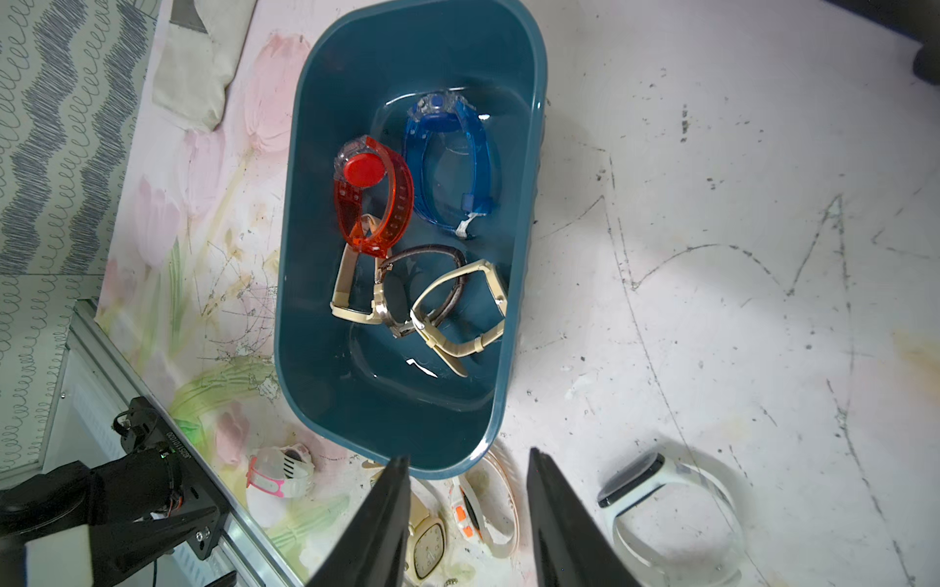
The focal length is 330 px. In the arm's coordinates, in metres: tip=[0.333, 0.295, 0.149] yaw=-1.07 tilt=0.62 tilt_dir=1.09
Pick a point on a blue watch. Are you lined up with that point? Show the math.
Blue watch: pixel (442, 113)
Going straight down, the gripper lands at: (542, 378)
Error right in the picture ~ -0.055 m
Error up in the picture ~ 0.159 m
Picture right, in the arm's axes = (cos(yaw), sin(yaw)) = (cos(-1.07), sin(-1.07)) = (0.480, -0.877)
Picture up, in the arm's axes = (-sin(yaw), cos(yaw)) = (0.877, 0.480)
Move = error right * picture right + error up * picture up = -0.055 * (0.480, -0.877) + 0.159 * (0.877, 0.480) = (0.113, 0.125) m
New position = tip + move = (0.333, 0.295) + (0.113, 0.125) = (0.446, 0.420) m
Distance to move = sqrt(0.113**2 + 0.125**2) = 0.169 m
Lined up (within 0.02 m)? 0.169 >= 0.02, so no
